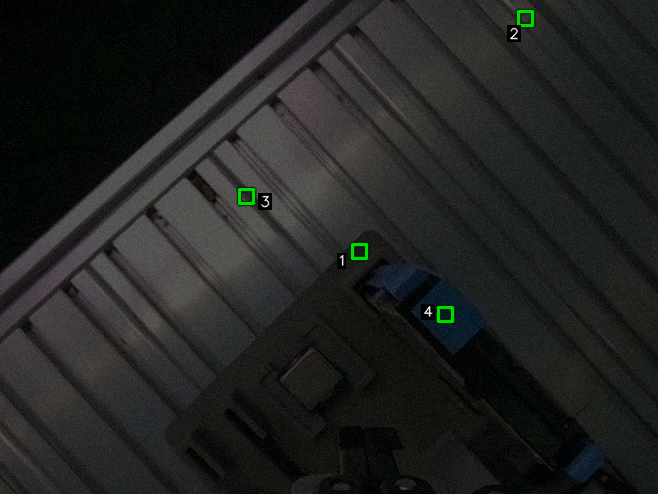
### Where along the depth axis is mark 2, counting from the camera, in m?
In this image, the depth of mark 2 is roughly 0.389 m.

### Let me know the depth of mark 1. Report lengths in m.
The distance between the lens and mark 1 is 0.367 m.

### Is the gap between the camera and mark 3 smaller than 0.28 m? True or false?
False.

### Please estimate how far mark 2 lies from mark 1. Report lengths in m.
The estimated distance from mark 1 to mark 2 is 0.218 m.

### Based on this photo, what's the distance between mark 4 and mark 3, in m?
Taking depth into account, mark 4 and mark 3 are 0.205 m apart.

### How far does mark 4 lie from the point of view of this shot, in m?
Seen from the camera, mark 4 lies at a depth of 0.216 m.

